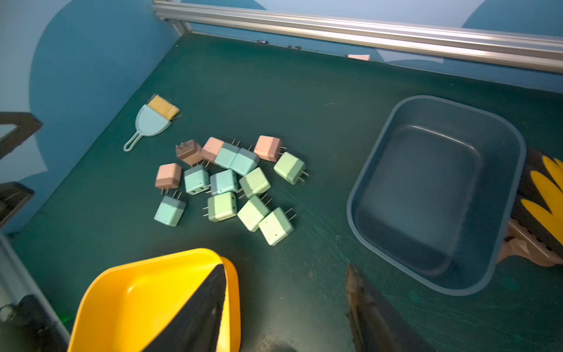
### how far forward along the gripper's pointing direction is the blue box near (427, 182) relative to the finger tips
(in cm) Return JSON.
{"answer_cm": 21.9}

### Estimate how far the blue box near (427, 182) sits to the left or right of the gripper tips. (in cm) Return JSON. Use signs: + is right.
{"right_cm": 23.7}

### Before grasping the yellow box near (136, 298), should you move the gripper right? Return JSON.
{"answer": false}

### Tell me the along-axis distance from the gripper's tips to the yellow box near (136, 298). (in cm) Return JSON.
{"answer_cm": 15.3}

